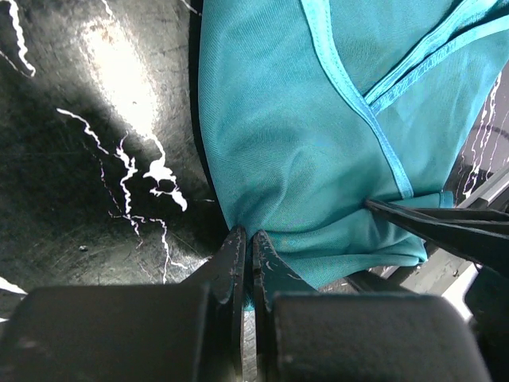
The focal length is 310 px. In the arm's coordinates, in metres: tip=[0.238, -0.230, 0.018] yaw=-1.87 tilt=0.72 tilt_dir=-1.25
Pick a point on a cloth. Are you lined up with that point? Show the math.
Cloth: pixel (338, 103)
Going straight down, the gripper lands at: (251, 234)
Error right in the picture ≈ 0.055 m
Error up in the picture ≈ 0.055 m
Picture right, in the arm's axes = (cos(yaw), sin(yaw)) = (cos(-1.87), sin(-1.87)) = (-0.295, -0.956)
Picture up, in the arm's axes = (-sin(yaw), cos(yaw)) = (0.956, -0.295)
Move = error right × picture right + error up × picture up = 0.055 × (-0.295, -0.956) + 0.055 × (0.956, -0.295) = (0.036, -0.069) m
Goal = tip + move = (0.238, -0.230) + (0.036, -0.069) = (0.274, -0.299) m
Length of the move = √(0.036² + (-0.069)²) = 0.078 m
Lined up (within 0.02 m)? 0.078 ≥ 0.02, so no
